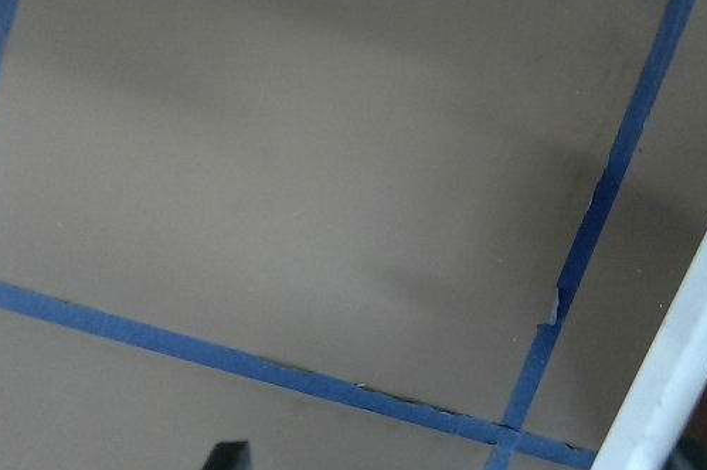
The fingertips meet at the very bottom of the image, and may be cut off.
Right now, the handle near (706,339) is 66 millimetres from the gripper tips.
